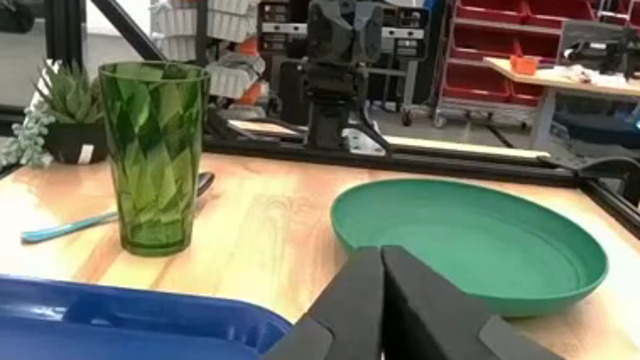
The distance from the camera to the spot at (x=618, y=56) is 2658 millimeters.
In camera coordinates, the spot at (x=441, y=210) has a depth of 591 millimeters.
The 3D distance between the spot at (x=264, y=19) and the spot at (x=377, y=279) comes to 530 millimeters.
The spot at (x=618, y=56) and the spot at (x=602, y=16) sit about 2008 millimeters from each other.
